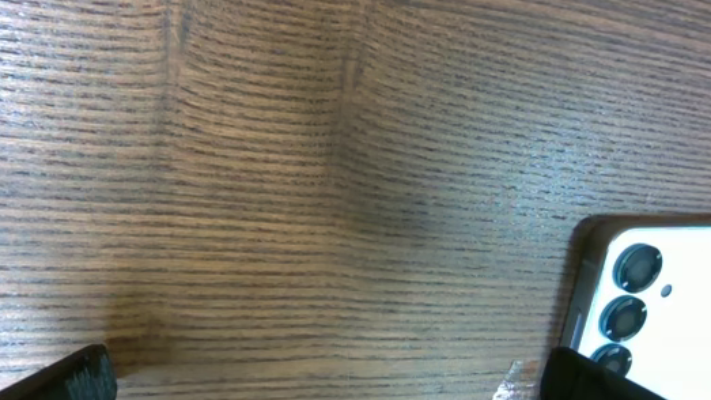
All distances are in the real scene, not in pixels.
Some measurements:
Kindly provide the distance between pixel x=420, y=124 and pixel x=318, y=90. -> Roughly 25 millimeters in a straight line.
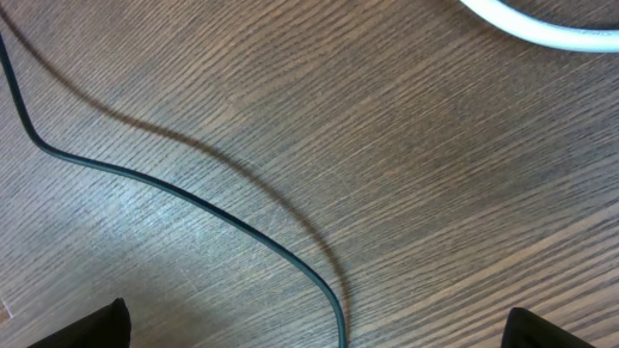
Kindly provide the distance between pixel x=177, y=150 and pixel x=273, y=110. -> Roughly 57 millimeters in a straight line.
